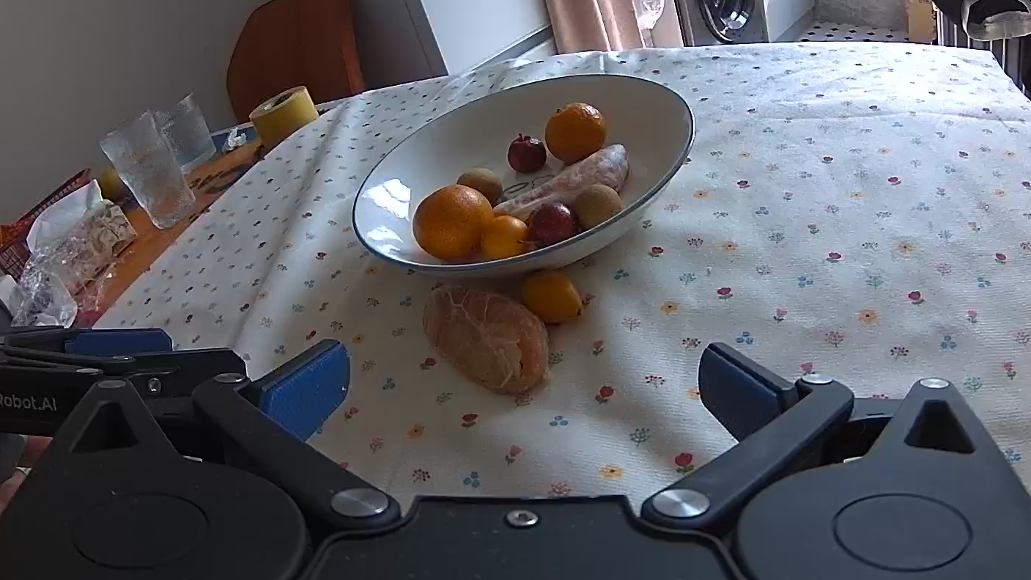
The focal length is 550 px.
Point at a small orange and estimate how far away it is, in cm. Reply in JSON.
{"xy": [552, 296], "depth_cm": 24.1}
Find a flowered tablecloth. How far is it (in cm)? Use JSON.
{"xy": [873, 243], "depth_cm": 22.1}
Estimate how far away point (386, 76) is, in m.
1.232
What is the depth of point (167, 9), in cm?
110.9
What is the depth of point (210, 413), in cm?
7.3
